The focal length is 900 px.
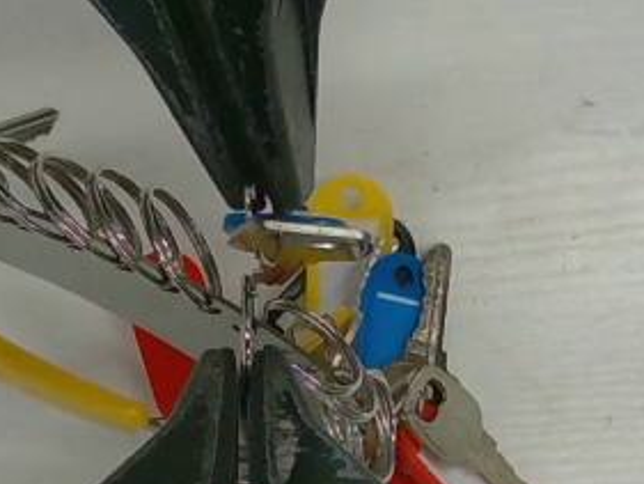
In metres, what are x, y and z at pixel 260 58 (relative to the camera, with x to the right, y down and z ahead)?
(-0.008, -0.023, 0.112)

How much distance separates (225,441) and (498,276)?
0.14 meters

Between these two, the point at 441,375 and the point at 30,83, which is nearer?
the point at 441,375

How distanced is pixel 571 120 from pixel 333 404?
11.8 centimetres

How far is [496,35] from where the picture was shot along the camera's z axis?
24.5 cm

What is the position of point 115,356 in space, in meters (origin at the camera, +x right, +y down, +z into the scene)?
(-0.056, 0.031, 0.239)

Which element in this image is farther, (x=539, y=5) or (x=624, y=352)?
(x=539, y=5)

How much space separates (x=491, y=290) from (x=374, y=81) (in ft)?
0.21

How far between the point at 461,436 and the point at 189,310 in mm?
92

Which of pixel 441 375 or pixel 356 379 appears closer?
pixel 356 379

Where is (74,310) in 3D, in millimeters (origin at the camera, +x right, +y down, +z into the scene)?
(-69, 19, 245)

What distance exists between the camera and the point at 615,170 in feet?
0.77

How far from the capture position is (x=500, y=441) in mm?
223

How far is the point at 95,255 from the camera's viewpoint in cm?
13.9

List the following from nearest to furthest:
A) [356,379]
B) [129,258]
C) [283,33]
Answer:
[283,33] → [129,258] → [356,379]

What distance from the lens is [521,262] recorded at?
23.2cm

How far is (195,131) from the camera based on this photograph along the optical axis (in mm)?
125

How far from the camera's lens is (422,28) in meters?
0.25

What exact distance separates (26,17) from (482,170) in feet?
0.47

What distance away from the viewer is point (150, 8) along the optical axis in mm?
105

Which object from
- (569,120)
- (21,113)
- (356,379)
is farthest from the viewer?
(21,113)

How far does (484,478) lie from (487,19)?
121 mm

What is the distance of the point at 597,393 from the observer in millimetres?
223
